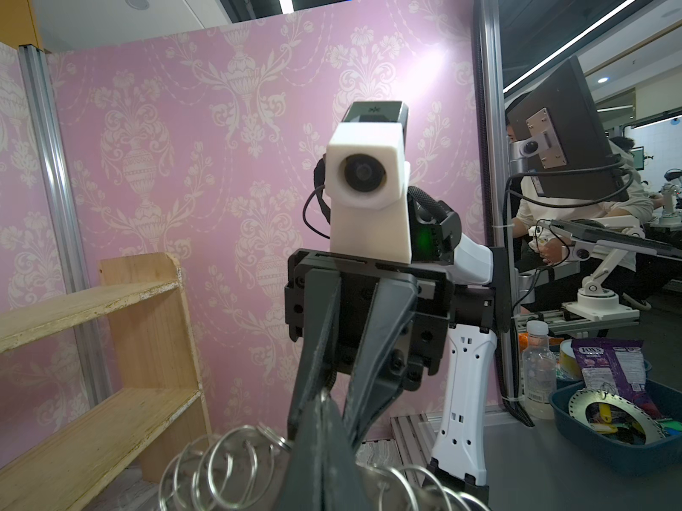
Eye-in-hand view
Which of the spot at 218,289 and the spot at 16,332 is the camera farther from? The spot at 218,289.
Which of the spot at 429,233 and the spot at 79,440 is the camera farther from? The spot at 79,440.
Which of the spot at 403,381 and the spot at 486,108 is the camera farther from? The spot at 486,108.
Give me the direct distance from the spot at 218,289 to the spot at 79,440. 346 mm.
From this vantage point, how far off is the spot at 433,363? 179 mm.
